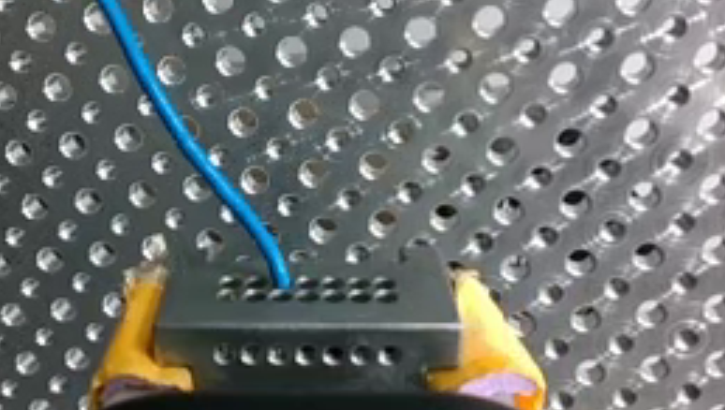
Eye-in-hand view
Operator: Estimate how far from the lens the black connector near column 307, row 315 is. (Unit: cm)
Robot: about 11.3 cm
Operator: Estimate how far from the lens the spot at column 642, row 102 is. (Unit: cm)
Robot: about 25.9 cm
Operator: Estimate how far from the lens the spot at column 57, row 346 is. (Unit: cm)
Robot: about 30.6 cm
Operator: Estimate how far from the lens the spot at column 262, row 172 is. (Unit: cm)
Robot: about 27.9 cm
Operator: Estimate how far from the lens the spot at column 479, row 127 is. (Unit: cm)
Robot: about 26.5 cm
